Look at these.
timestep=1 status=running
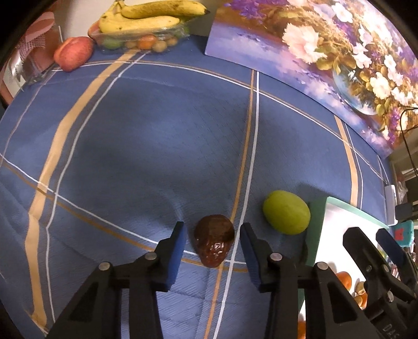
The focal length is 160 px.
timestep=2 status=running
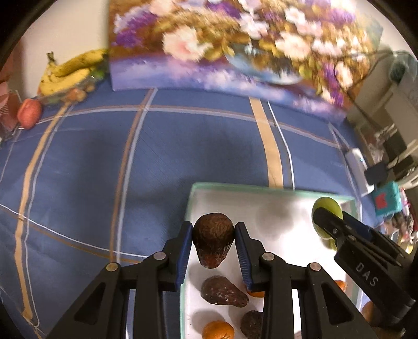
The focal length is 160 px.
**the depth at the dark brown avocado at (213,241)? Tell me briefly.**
Around 10.5 cm.

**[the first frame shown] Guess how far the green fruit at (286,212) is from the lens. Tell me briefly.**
It's 12.6 cm away.

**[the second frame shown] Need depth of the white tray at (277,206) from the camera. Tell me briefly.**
About 19.8 cm.

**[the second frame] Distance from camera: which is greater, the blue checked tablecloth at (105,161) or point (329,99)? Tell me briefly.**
It's point (329,99).

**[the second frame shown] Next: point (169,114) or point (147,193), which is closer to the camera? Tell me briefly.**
Point (147,193) is nearer the lens.

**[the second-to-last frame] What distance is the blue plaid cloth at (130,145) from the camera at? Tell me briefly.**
Its depth is about 14.2 cm.

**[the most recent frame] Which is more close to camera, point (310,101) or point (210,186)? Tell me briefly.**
Point (210,186), I think.

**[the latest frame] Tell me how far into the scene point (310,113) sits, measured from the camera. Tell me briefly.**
About 31.1 cm from the camera.

